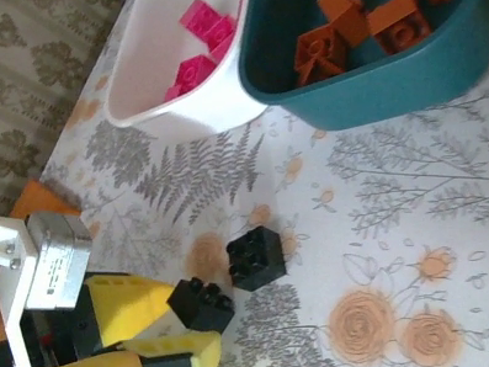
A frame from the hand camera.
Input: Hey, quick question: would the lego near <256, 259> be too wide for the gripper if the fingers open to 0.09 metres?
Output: no
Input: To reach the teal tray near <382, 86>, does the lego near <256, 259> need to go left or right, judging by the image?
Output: right
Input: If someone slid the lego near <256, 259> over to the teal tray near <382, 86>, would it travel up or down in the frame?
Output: up
